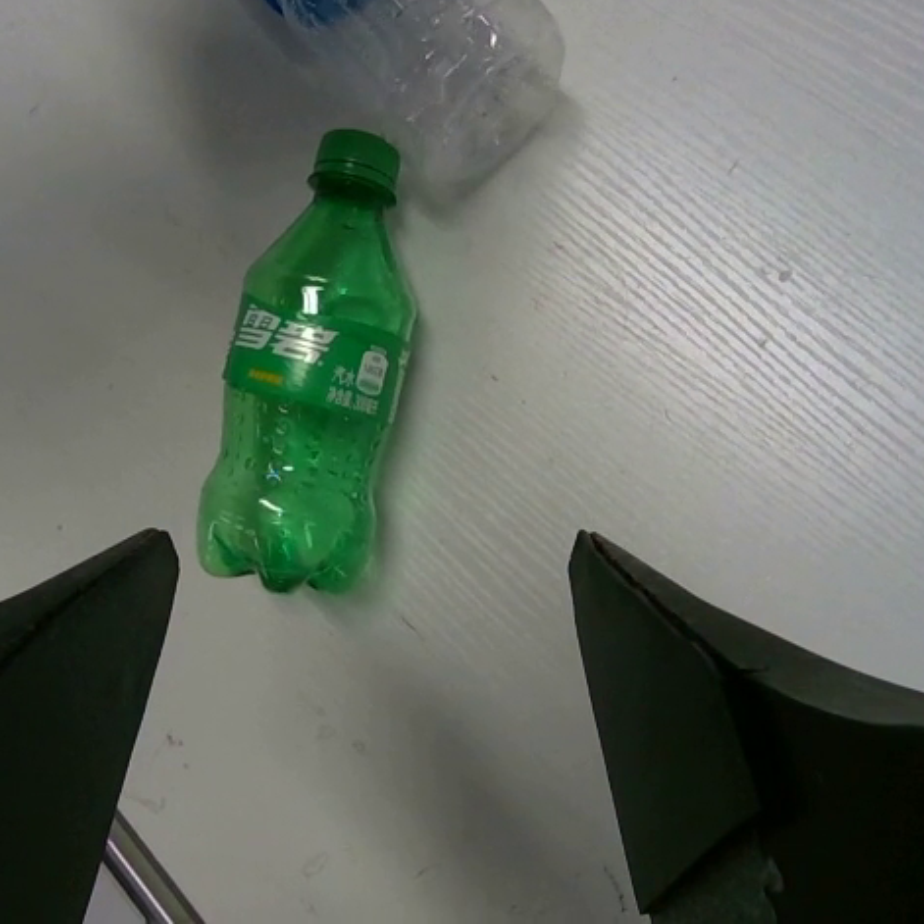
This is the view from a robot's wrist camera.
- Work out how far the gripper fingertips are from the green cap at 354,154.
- 17.0 centimetres.
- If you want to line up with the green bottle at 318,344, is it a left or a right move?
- Left.
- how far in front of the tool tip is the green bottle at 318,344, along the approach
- 10.4 centimetres.
